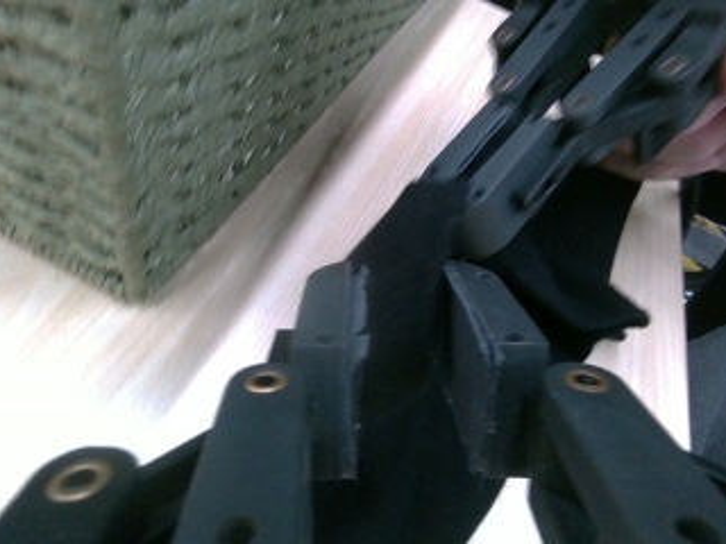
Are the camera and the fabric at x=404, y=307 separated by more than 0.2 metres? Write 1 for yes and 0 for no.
0

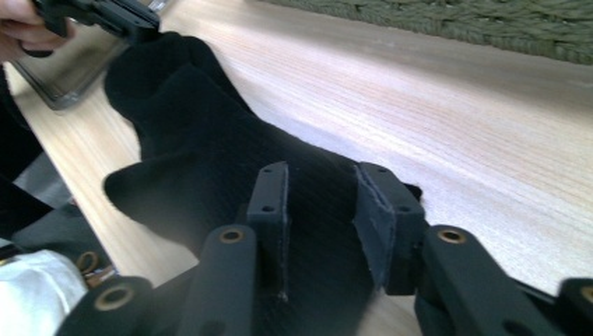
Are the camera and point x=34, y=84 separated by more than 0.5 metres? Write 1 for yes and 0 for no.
0

